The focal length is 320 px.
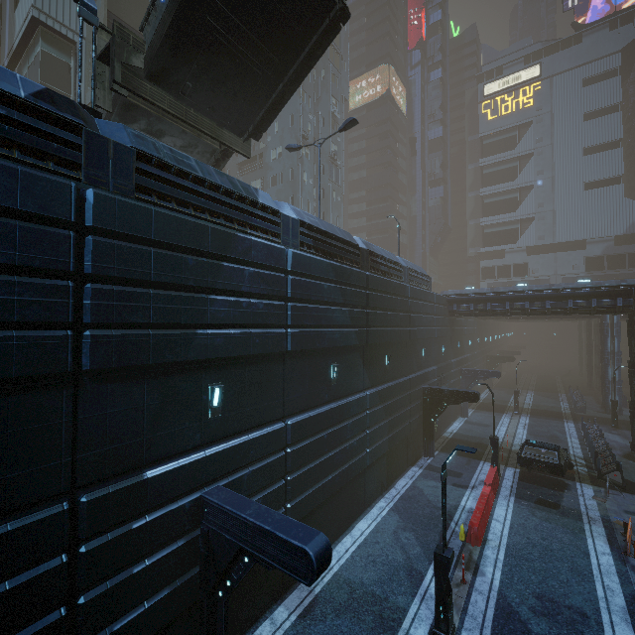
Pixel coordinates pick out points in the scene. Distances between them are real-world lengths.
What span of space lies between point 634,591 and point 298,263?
53.8 ft

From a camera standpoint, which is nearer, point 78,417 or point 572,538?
point 78,417

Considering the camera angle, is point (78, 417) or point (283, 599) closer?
point (78, 417)

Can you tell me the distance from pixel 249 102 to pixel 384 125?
178 feet

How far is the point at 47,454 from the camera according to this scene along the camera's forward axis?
5.79 meters

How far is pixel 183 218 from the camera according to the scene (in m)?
7.81

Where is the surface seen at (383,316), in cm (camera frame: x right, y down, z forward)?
(361, -8, 1738)

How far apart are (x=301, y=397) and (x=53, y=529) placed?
741cm

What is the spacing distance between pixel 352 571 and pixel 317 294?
1054cm

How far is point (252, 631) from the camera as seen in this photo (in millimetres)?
9578

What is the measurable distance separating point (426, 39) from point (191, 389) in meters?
85.3

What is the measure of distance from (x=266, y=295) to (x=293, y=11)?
31.7 ft

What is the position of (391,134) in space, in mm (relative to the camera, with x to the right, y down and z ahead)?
(13678, -33873, 58750)

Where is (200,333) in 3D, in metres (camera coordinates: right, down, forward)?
(-2.99, 0.42, 8.16)

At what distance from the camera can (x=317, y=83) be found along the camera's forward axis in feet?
131

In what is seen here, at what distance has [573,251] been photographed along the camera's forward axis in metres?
54.9

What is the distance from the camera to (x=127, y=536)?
6.66 m

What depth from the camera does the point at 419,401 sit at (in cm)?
2212

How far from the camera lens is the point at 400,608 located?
34.0ft

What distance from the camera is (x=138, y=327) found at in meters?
7.12

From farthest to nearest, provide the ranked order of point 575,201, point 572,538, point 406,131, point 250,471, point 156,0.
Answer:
point 406,131, point 575,201, point 572,538, point 156,0, point 250,471

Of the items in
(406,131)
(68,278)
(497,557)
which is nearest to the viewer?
(68,278)
